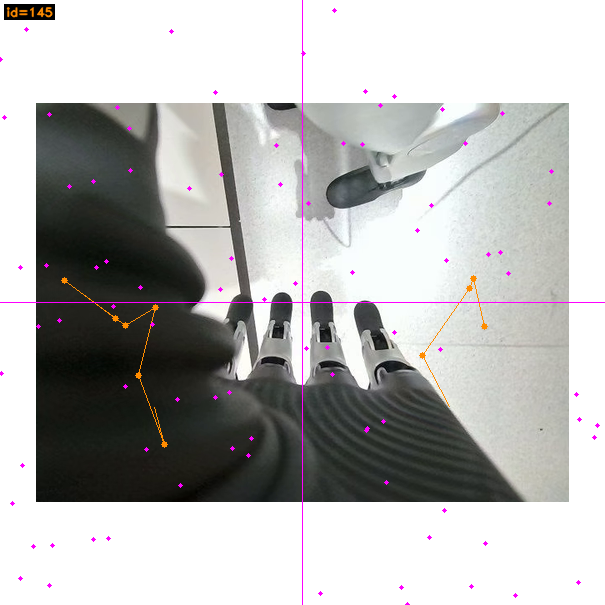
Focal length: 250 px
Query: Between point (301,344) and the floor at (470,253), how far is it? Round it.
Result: 37 centimetres
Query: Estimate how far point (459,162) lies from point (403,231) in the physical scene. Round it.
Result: 14 centimetres
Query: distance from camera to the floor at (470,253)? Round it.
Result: 46 centimetres
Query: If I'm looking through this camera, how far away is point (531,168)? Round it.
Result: 40 centimetres
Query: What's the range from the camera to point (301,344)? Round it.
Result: 55 centimetres
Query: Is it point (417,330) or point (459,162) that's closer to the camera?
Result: point (459,162)
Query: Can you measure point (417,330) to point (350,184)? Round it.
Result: 32 centimetres
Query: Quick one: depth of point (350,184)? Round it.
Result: 45 centimetres
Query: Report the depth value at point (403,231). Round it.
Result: 47 centimetres
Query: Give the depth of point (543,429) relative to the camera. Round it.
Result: 49 centimetres
